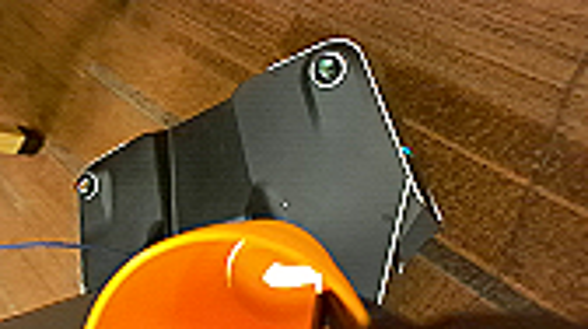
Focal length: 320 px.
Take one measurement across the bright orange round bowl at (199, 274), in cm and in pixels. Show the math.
Actual size ≈ 7.7 cm
Endpoints: (117, 274), (341, 274)
Size in the image = 341 − 117 = 224 px
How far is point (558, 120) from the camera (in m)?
0.60
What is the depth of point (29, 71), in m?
1.19
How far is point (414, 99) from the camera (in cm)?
69.1
